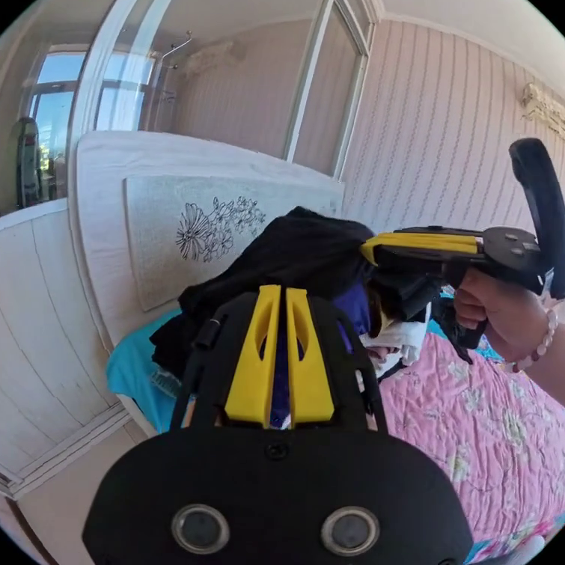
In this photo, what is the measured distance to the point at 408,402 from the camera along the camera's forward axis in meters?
0.572

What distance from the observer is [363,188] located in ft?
6.158

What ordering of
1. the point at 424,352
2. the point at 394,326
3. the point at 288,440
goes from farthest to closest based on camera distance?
the point at 424,352 → the point at 394,326 → the point at 288,440

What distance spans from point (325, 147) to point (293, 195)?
3.123 ft

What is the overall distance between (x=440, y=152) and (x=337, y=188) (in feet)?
3.595

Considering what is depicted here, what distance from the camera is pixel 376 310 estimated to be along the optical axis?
1.389ft

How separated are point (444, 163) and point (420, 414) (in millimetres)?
2072

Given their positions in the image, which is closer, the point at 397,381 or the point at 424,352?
the point at 397,381

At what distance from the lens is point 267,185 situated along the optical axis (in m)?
0.853

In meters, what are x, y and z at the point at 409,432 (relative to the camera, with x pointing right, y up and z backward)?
(0.384, -0.455, -0.470)

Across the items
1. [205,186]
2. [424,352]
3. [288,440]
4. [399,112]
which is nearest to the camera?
[288,440]

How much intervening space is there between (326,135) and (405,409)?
2011mm

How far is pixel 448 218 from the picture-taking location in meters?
1.596

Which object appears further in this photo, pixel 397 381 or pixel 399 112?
pixel 399 112

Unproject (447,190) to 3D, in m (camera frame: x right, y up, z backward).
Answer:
(1.554, 0.872, -1.504)

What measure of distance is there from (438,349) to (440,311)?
392 millimetres

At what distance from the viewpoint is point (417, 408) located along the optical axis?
0.552 metres

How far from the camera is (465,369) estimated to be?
719 millimetres

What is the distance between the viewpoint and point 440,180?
1.501 metres

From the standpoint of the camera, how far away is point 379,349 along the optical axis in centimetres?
50.1

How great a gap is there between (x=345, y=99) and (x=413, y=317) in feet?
6.962

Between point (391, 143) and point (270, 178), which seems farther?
point (391, 143)

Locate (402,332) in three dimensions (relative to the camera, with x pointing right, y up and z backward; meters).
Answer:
(0.286, -0.120, -0.444)
